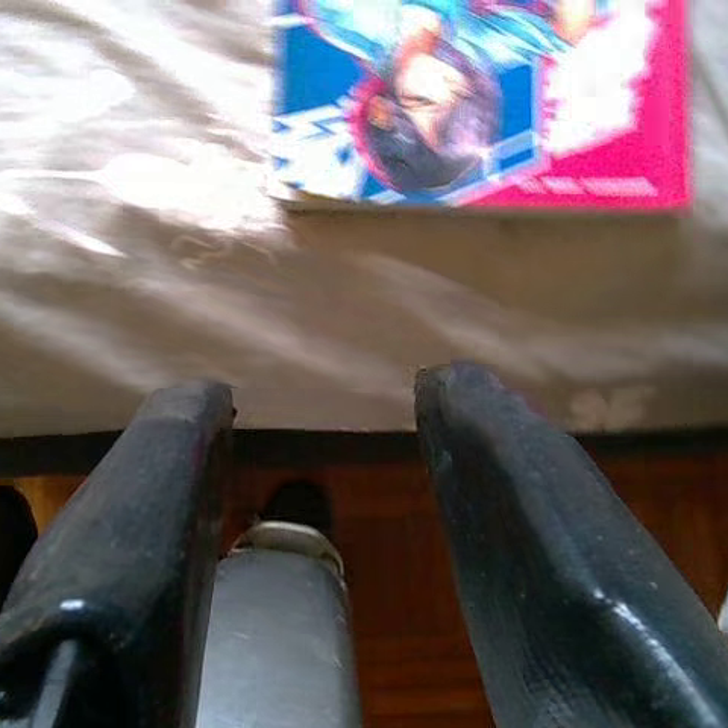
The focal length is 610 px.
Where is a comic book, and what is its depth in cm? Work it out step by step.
Position in the image: (414, 102)
Opposite edges: (275, 105), (686, 105)
Size in the image = 686 − 275 = 411 px
True size ≈ 14.9 cm
Distance from the camera = focal length × true size / size in the image = 610 × 14.9 / 411 = 22.1 cm
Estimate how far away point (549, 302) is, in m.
0.24
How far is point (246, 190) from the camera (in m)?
0.23
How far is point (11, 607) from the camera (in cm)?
5.8
